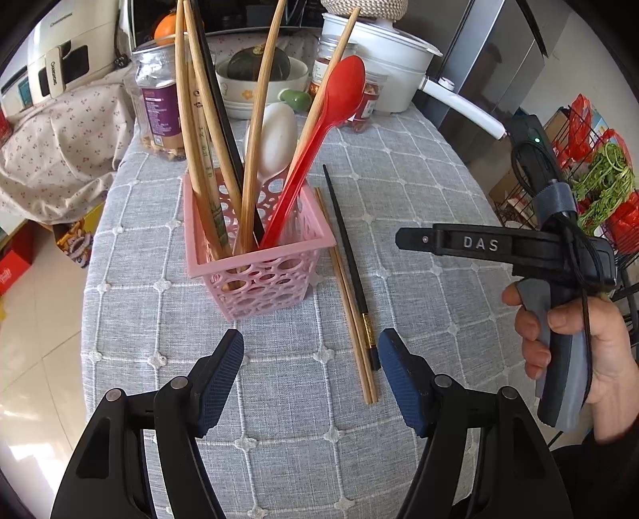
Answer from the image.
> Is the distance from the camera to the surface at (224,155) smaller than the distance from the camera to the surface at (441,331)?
yes
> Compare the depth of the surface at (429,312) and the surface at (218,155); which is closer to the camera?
the surface at (218,155)
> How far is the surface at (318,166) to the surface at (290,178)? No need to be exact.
18 centimeters
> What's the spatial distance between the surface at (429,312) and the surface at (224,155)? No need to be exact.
23 centimeters
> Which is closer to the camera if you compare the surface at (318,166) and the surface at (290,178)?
the surface at (290,178)
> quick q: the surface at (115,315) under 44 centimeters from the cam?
yes
